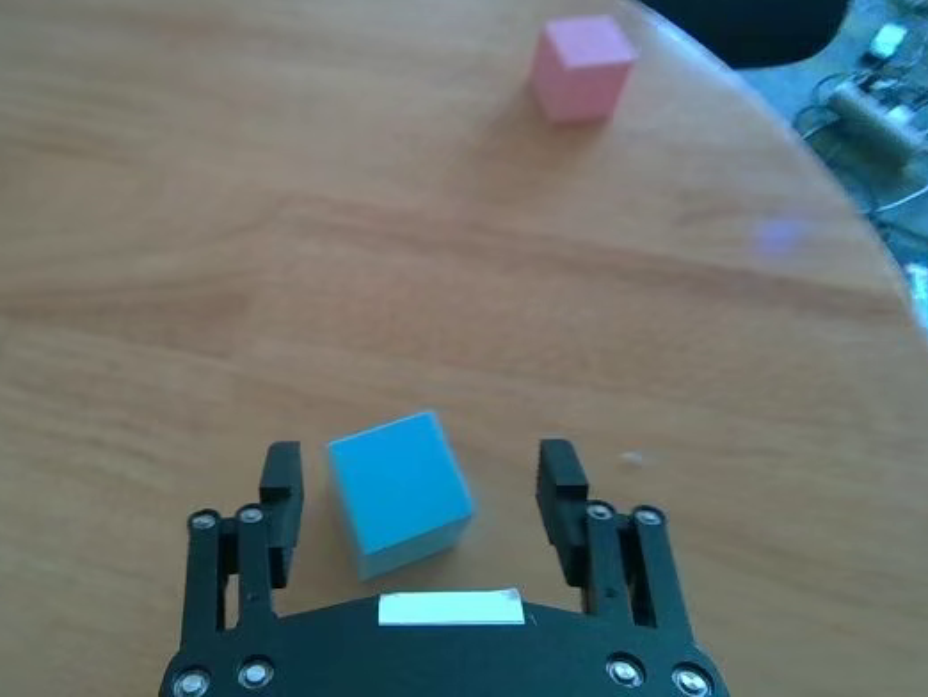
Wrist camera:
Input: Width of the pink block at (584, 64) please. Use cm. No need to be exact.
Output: About 4 cm.
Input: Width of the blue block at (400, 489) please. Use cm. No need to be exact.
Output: About 3 cm.
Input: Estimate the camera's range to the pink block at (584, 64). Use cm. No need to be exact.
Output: About 27 cm.
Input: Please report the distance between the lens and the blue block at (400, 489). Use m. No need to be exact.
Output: About 0.17 m.
